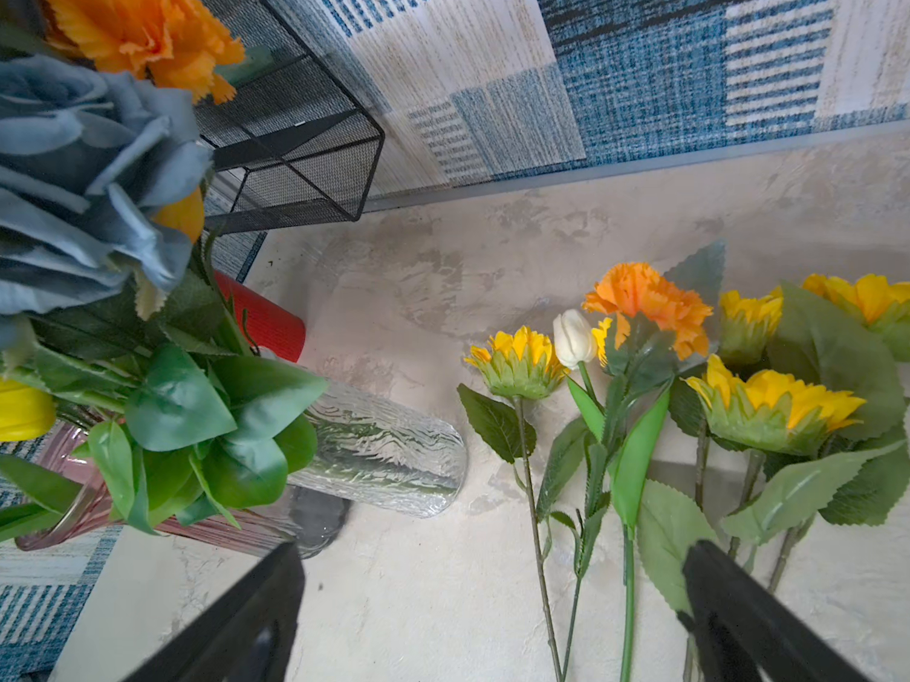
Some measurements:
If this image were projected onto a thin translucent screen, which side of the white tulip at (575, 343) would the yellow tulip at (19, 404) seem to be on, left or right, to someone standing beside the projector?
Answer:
left
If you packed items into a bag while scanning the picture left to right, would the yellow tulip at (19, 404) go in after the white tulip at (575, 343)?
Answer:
no
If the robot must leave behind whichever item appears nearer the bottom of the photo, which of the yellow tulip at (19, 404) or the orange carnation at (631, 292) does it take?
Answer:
the orange carnation
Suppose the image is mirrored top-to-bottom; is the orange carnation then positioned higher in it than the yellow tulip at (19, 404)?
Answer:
no
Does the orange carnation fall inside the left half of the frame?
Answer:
no
